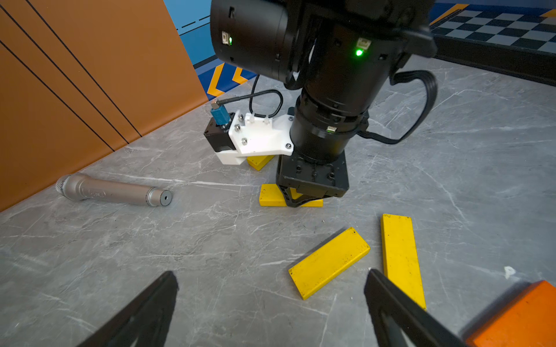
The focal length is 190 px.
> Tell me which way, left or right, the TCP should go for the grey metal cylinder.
Left
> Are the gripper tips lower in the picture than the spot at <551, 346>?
No
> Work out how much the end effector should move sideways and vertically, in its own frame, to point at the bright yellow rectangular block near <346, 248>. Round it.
Right 0.08 m and down 0.09 m
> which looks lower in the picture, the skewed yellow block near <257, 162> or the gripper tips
The gripper tips
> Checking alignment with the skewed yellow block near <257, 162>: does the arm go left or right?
Left
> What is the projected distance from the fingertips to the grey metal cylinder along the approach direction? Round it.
About 0.24 m
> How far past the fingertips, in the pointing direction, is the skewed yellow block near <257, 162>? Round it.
About 0.24 m
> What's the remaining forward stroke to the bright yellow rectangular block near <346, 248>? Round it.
About 0.10 m
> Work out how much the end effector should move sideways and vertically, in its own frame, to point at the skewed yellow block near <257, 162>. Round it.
Left 0.02 m and down 0.05 m
